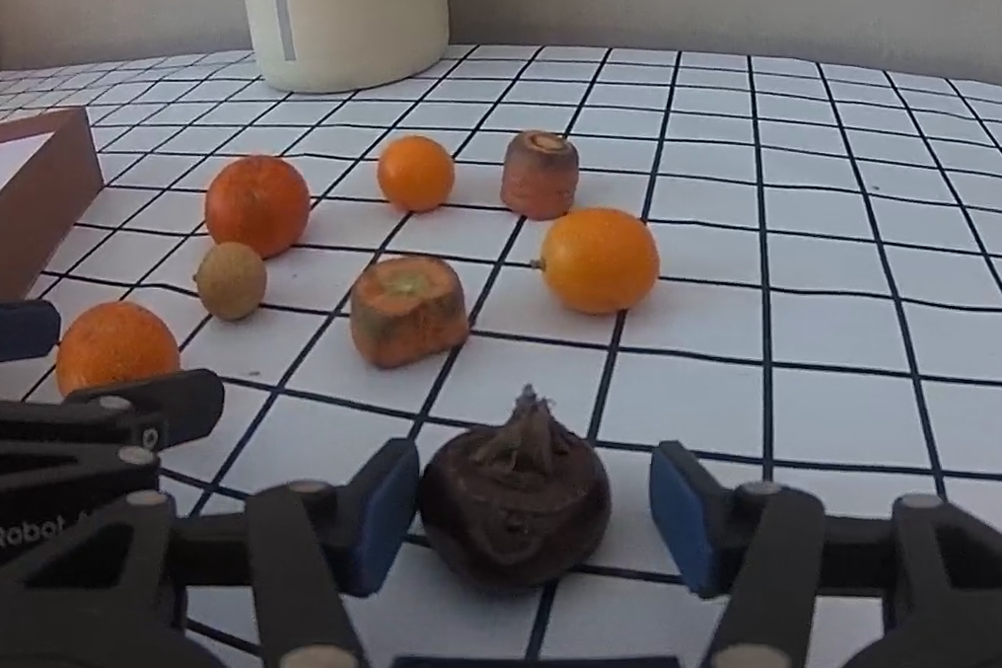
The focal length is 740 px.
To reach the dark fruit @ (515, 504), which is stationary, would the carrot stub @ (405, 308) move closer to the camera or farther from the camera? closer
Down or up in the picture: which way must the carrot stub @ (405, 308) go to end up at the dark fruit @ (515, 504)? down
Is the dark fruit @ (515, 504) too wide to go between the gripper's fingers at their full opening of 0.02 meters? yes
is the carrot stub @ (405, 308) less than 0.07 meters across yes
